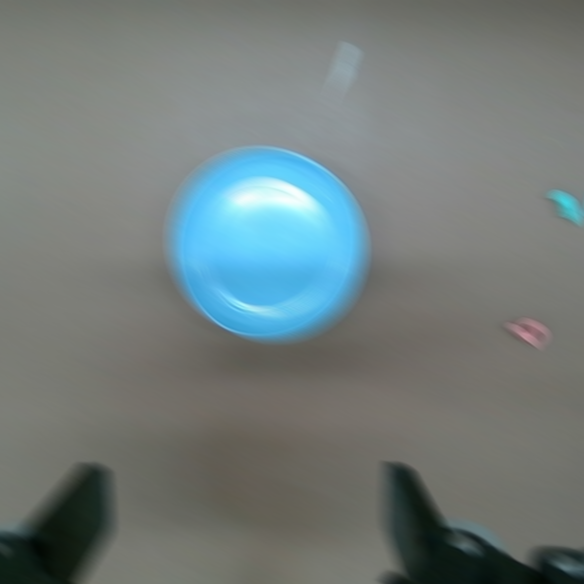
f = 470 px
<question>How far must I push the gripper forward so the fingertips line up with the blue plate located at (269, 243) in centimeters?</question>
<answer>35.5 cm</answer>
